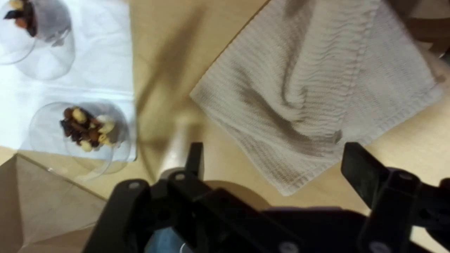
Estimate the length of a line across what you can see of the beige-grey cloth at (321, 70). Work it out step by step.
Real span ≈ 21.1 cm
Edges: (227, 131), (399, 21)
Apparent span = √((399 − 227)² + (131 − 21)²) = 204 px
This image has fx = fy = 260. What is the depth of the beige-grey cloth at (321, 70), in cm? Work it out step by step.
Depth = focal length × real span / apparent span = 260 × 21.1 / 204 = 26.9 cm
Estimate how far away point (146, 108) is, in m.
0.321
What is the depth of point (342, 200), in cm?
33.8
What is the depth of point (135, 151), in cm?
34.0
